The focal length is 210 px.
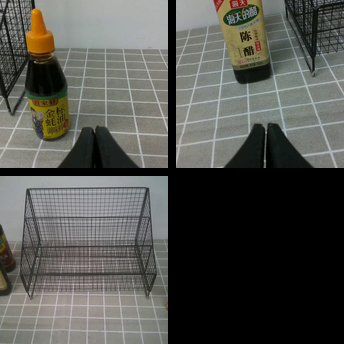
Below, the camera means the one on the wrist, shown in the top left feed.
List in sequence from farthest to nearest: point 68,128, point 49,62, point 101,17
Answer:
point 101,17 > point 68,128 > point 49,62

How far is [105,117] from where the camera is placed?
0.361 m

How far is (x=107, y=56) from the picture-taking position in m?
0.556

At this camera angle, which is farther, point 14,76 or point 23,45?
point 23,45

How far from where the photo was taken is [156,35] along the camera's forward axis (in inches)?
22.17

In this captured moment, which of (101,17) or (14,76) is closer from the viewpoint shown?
(14,76)

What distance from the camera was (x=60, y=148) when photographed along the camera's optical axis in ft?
1.004

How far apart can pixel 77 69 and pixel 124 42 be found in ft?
0.552

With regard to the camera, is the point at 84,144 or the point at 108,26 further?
the point at 108,26

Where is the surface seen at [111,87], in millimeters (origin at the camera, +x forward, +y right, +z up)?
(434, 56, -8)

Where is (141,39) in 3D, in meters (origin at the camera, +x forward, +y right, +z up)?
(0.572, 0.157, 0.120)

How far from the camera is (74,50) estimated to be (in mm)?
592

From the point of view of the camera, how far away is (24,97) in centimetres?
41.1

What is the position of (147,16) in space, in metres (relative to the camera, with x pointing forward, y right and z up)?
(0.534, 0.160, 0.170)

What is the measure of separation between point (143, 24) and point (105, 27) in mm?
97

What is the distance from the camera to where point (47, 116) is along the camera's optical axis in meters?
0.284

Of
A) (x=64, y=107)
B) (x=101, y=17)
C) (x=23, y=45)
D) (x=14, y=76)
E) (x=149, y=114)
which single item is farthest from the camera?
(x=101, y=17)

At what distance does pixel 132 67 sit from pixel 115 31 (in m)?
0.120

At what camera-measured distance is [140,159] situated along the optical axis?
28.8 centimetres

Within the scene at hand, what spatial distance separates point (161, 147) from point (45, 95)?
18.2 centimetres

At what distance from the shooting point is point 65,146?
30.9cm

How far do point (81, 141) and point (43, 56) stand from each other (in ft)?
0.569

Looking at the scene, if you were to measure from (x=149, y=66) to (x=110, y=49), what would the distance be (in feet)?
0.432
